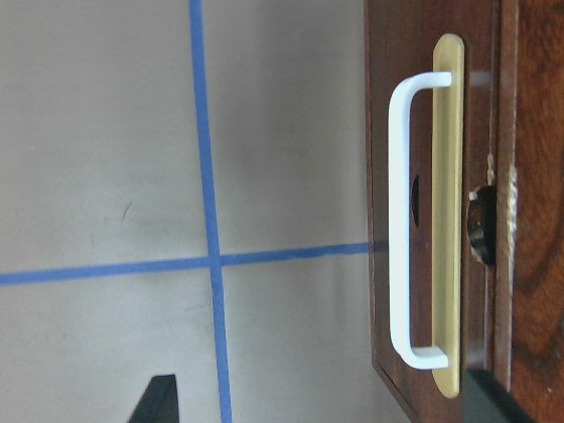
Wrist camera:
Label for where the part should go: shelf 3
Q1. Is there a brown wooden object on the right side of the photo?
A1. Yes, there is.

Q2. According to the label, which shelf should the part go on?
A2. The part should go on shelf 3.

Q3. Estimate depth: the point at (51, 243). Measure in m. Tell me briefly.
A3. That's 0.391 m.

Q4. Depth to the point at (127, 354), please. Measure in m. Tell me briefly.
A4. That's 0.415 m.

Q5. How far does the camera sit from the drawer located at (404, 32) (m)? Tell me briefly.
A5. Its depth is about 0.318 m.

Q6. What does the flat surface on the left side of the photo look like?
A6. Pale grey with blue lines

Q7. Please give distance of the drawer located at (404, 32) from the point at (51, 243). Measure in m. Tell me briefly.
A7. 0.322 m

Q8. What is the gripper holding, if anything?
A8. Nothing

